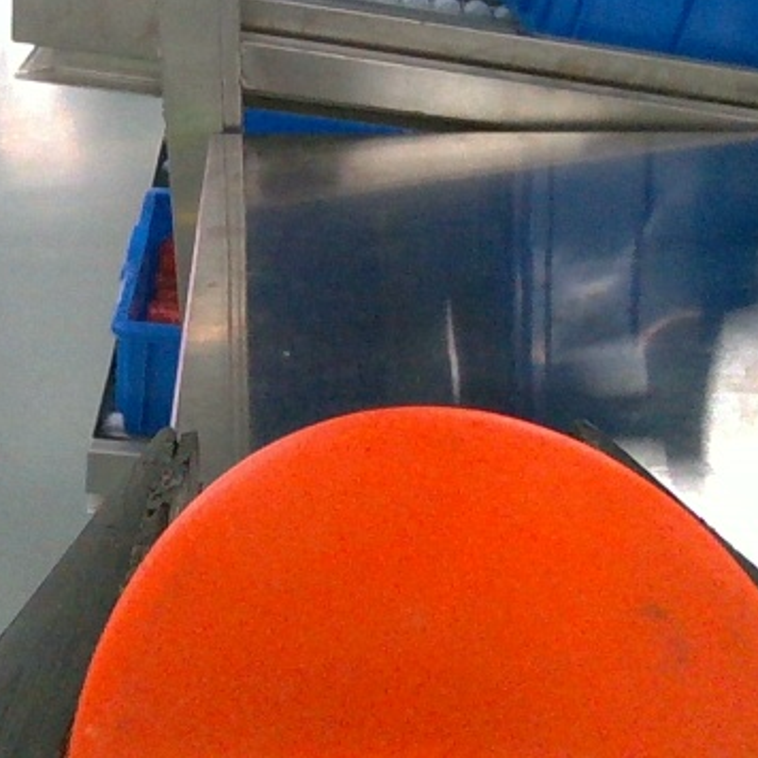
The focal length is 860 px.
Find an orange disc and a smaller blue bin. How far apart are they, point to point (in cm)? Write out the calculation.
Orange disc: pixel (420, 578), depth ≈ 6.3 cm
Smaller blue bin: pixel (145, 343), depth ≈ 100.2 cm
Gap across the image ≈ 20.1 cm
Depth gap = 100.2 − 6.3 = 93.9 cm
Total distance = √(gap across the image² + depth gap²) = √(20.1² + 93.9²) = 96.0 cm
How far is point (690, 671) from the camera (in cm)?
6.2
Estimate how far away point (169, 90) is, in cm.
71.5
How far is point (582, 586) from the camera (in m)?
0.06
